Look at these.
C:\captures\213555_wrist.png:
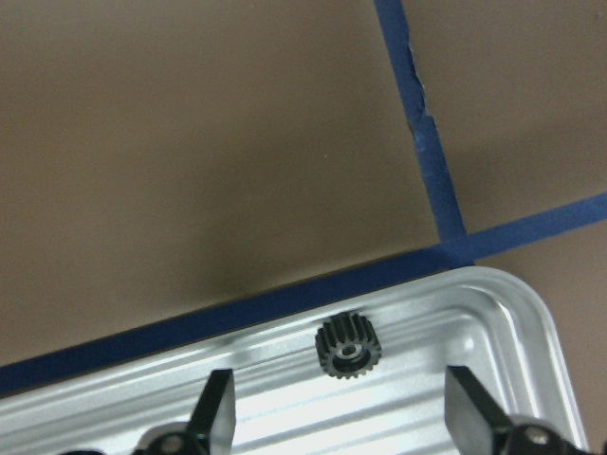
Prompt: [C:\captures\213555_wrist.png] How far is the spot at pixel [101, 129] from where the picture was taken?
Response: 169 millimeters, roughly.

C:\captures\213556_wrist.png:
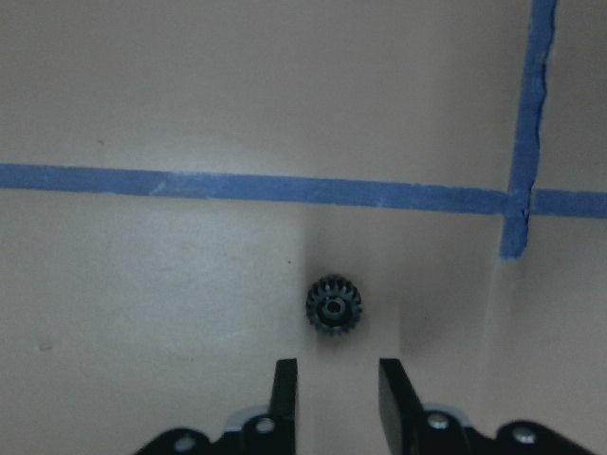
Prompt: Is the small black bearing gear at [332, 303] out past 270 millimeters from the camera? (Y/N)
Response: N

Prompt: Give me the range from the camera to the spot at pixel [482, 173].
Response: Roughly 169 millimeters.

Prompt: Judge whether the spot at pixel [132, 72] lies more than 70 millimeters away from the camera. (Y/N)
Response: Y

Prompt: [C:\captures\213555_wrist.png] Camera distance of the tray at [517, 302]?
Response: Roughly 160 millimeters from the viewpoint.

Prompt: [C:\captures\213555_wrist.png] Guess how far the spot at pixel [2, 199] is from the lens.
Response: Depth: 169 millimeters.

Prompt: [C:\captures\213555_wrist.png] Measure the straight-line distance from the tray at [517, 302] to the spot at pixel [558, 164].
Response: It's about 55 millimeters.

